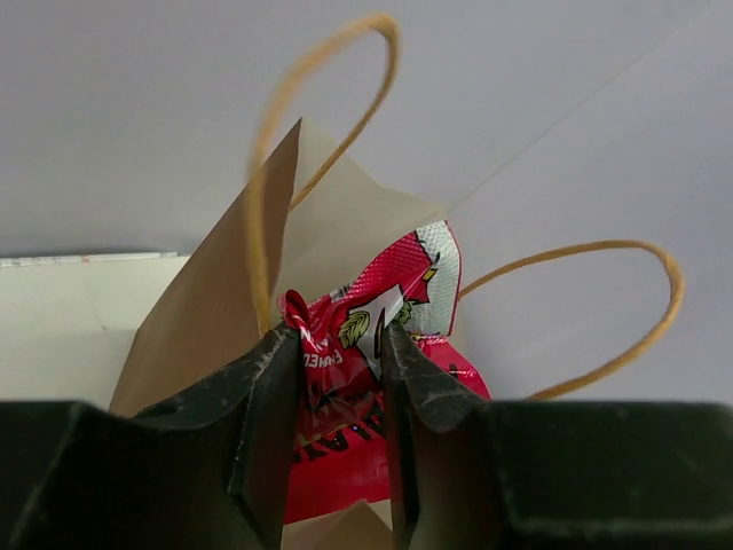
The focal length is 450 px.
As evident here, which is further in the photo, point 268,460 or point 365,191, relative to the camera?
point 365,191

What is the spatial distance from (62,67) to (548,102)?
49.8 centimetres

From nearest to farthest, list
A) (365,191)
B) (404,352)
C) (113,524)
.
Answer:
1. (113,524)
2. (404,352)
3. (365,191)

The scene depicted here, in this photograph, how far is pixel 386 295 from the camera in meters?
0.133

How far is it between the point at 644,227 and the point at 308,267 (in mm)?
452

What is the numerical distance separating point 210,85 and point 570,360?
1.817ft

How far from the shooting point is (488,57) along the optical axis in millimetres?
415

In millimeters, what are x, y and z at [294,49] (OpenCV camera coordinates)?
(-44, -160, 312)

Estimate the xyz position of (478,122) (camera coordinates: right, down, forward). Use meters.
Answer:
(0.137, -0.179, 0.510)

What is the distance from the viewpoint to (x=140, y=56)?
26.6 cm

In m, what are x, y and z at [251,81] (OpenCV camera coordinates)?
(-0.076, -0.141, 0.320)

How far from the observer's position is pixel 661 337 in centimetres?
54.0

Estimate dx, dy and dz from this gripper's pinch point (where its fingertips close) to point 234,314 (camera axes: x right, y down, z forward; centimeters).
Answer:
(-4.9, -0.1, 4.8)

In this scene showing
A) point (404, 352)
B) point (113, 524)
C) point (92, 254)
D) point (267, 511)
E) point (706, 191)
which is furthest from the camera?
point (706, 191)

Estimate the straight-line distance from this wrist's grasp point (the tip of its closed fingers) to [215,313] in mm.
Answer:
91

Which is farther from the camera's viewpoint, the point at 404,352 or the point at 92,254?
the point at 92,254

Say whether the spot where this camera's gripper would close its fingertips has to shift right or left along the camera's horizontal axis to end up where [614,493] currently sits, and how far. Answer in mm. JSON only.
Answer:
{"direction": "right", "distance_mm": 23}

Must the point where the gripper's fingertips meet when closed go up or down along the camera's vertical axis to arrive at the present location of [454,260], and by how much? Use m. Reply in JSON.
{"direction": "up", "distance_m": 0.022}

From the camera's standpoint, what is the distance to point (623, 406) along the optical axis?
34mm

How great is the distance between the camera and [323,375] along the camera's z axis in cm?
12.8

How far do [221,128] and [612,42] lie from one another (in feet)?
1.396

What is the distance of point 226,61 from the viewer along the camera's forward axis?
0.969 ft

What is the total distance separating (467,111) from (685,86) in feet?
0.837

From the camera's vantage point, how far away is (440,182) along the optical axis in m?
0.609

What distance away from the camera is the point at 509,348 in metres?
0.670

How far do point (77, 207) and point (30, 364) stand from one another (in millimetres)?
125

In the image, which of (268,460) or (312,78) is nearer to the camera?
(268,460)
